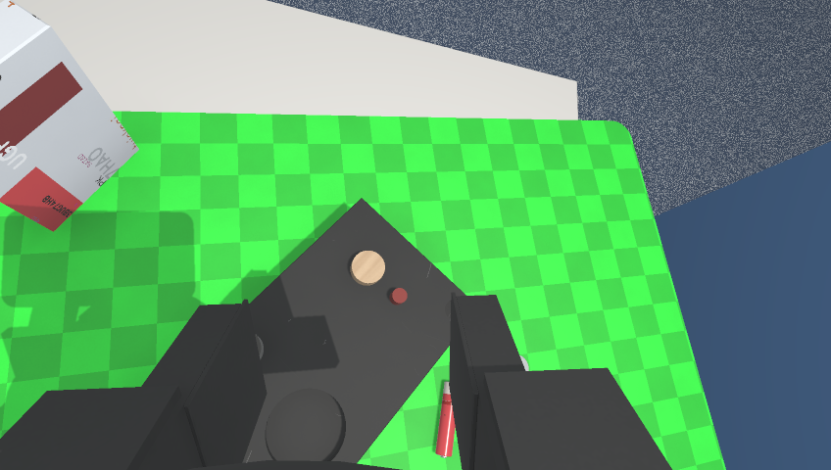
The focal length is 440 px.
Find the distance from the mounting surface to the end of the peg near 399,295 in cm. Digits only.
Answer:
0.9
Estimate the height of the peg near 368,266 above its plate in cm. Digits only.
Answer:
0.8
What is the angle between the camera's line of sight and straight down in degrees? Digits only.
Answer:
22
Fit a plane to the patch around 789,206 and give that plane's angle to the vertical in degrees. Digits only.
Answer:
0
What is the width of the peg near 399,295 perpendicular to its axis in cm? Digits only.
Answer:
0.9
